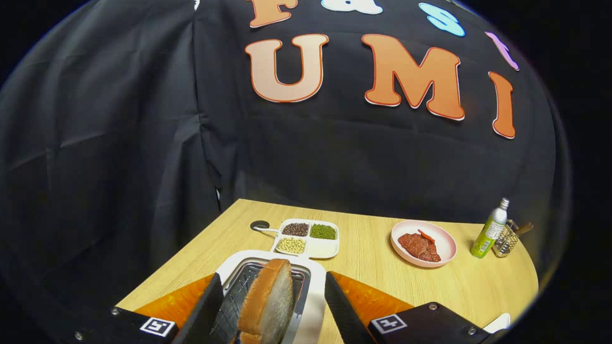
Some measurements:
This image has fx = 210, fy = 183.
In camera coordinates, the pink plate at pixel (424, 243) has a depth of 44 cm.
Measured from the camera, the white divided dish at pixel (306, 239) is 48 cm away.
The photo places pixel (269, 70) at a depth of 71 cm.
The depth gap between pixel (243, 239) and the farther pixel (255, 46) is 19 cm.
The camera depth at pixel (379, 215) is 78 cm.
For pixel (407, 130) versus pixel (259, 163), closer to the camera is pixel (407, 130).
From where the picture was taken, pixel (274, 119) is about 79 cm away.
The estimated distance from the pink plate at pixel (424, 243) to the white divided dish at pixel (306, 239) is 31 cm.
